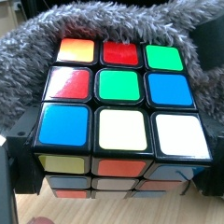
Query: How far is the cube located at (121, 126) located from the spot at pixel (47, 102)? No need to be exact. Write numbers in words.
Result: Twenty-nine millimetres.
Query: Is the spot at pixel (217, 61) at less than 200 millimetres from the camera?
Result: Yes.
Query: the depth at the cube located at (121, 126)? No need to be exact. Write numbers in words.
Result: Seventy-five millimetres.
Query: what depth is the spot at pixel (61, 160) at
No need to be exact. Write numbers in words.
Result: Seventy-one millimetres.
